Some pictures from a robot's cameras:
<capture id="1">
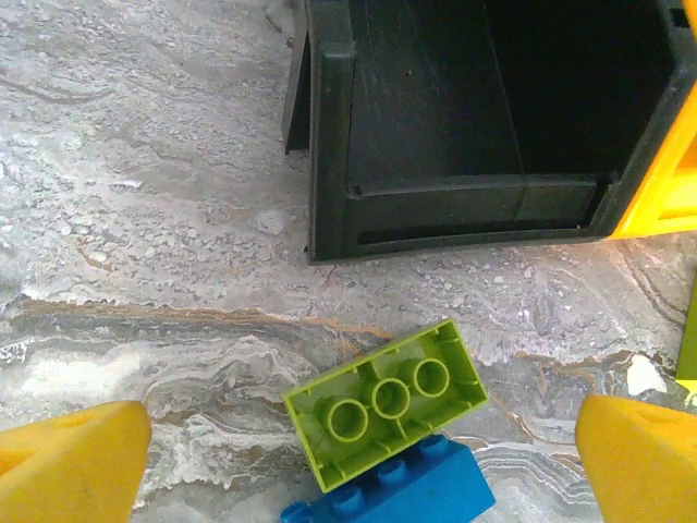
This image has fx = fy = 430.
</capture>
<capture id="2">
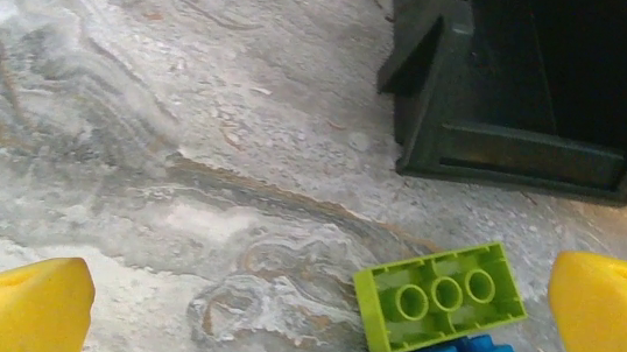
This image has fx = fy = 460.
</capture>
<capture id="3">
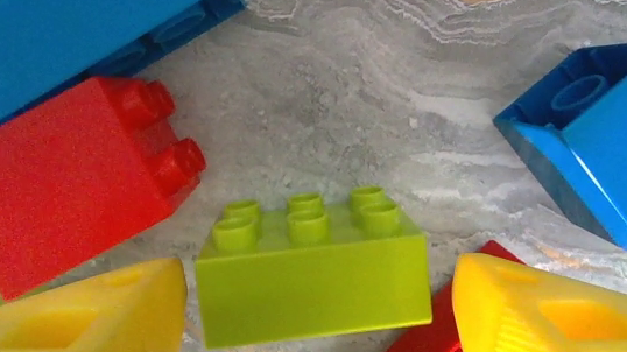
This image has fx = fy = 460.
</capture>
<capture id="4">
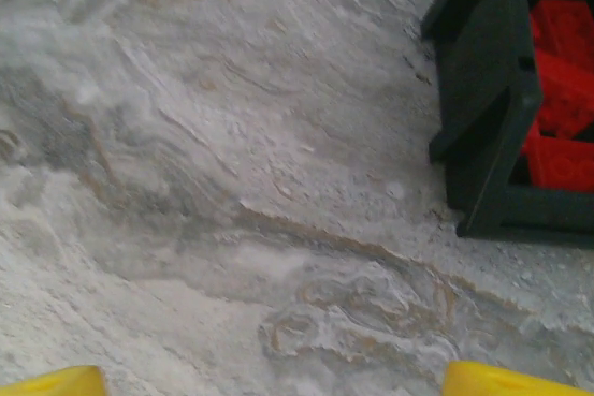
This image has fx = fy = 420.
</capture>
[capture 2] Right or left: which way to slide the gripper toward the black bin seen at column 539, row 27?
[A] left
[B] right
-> [B]
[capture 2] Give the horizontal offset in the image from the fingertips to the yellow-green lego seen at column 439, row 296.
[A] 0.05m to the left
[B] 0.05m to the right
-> [B]
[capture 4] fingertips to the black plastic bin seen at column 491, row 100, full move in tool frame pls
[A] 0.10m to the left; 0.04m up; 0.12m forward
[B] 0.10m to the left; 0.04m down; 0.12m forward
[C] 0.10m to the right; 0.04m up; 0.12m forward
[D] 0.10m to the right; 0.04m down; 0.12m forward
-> [C]
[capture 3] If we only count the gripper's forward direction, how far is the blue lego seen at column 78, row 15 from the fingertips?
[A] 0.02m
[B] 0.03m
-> [A]
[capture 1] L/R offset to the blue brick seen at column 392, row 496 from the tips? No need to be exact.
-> 0.01m to the right
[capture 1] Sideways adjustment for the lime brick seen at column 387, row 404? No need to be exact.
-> 0.01m to the right
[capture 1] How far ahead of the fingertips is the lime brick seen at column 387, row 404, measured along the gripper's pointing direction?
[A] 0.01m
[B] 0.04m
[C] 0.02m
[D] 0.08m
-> [B]
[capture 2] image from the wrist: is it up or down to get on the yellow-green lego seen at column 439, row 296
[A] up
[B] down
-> [B]
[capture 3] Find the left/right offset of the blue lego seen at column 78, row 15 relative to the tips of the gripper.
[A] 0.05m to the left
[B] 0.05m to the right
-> [A]
